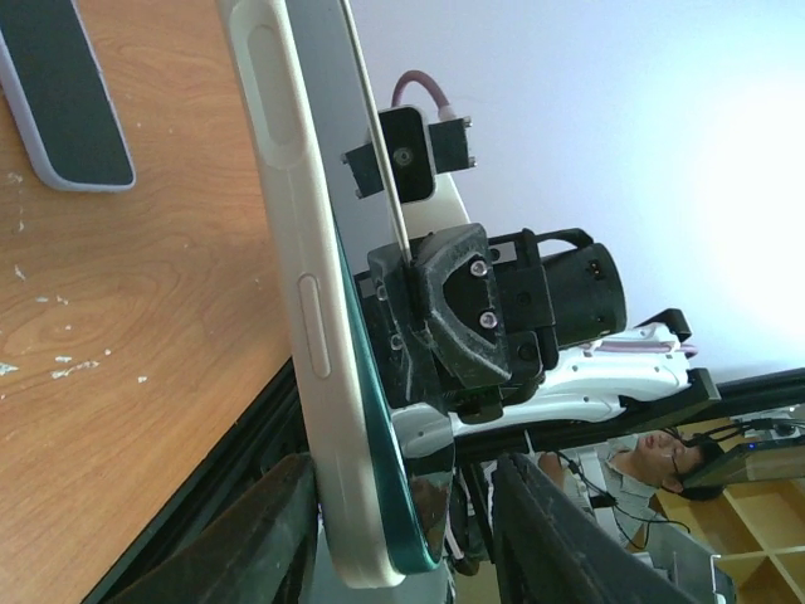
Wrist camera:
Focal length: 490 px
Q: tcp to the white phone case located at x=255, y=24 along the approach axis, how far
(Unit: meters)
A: approx. 0.023 m
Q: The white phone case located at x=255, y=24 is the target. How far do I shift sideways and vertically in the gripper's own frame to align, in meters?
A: 0.026 m left; 0.080 m up
